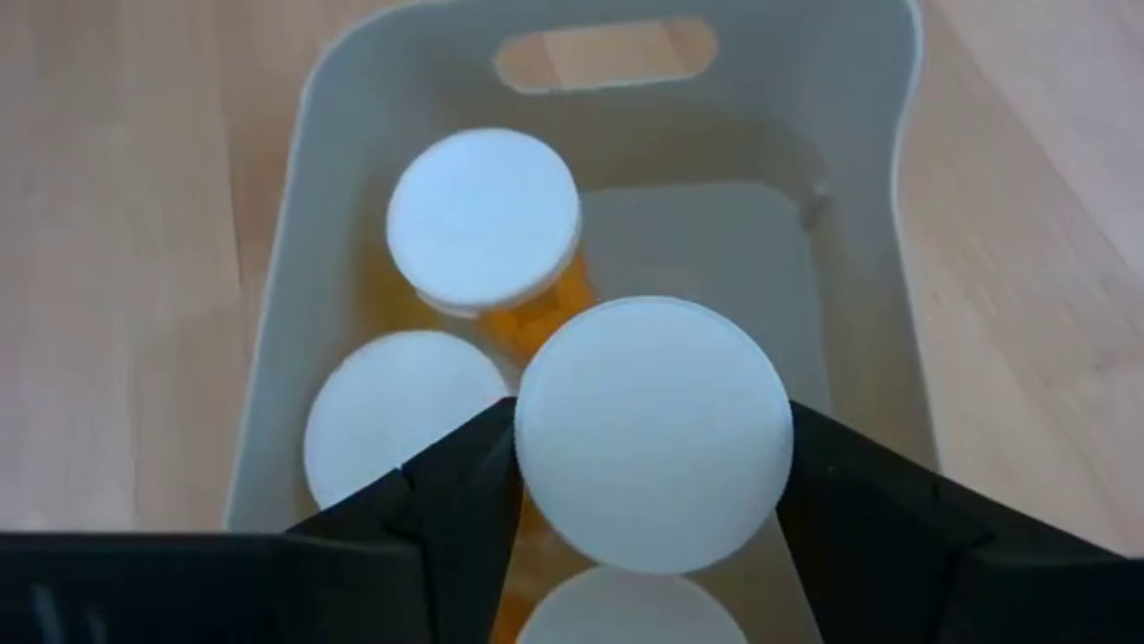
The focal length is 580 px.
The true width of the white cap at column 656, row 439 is 4.3 centimeters.
